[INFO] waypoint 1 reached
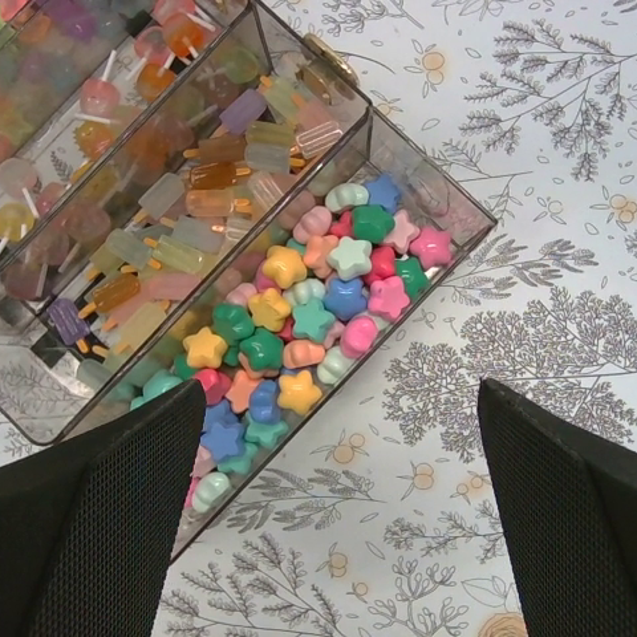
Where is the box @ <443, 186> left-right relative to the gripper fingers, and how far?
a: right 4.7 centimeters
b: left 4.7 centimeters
a
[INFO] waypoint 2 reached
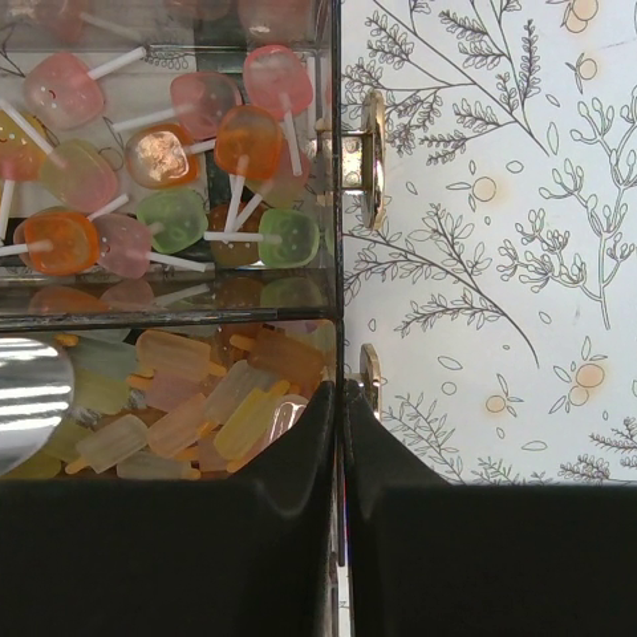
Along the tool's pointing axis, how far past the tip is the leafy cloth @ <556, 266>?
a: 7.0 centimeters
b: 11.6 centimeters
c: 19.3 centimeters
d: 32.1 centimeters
a
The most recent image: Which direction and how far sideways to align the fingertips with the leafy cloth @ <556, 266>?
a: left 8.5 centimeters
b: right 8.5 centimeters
b
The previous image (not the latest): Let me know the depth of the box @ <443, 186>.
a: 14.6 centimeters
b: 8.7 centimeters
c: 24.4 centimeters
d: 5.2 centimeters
c
